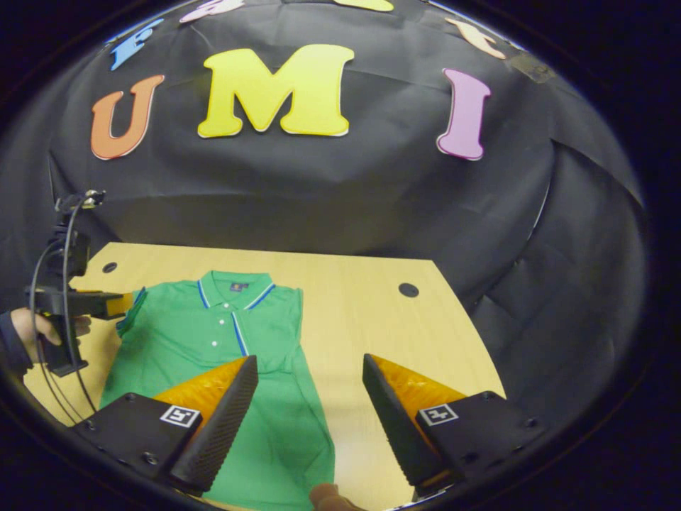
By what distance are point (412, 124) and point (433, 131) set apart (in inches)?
2.19

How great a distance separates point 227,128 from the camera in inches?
15.46

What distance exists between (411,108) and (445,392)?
0.56m

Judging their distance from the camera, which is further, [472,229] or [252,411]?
[472,229]

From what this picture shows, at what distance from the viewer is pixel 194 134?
0.38 meters

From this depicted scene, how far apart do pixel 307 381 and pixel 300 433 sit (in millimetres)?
100

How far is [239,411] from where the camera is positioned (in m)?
0.08

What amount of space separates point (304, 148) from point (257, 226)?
0.26 metres

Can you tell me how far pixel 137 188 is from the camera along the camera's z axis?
1.352ft

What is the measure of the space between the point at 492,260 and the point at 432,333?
1.511 ft

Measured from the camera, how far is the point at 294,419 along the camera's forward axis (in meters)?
0.24

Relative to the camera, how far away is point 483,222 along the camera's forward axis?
0.59 m

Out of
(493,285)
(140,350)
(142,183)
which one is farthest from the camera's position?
(493,285)

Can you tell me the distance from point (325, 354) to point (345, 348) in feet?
0.13

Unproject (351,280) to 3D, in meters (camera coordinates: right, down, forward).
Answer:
(0.028, 0.071, 0.563)

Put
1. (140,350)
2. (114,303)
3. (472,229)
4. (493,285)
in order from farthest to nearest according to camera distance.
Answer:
(493,285), (472,229), (140,350), (114,303)

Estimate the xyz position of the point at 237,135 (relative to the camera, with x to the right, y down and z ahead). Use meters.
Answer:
(-0.217, -0.311, 0.407)

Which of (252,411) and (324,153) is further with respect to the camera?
(324,153)

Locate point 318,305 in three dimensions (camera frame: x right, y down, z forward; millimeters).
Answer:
(-44, 120, 468)

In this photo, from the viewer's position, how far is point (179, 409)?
5.3cm

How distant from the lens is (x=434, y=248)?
2.133 feet

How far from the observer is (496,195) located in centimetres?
53.3

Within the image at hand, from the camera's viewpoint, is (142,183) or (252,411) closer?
(252,411)
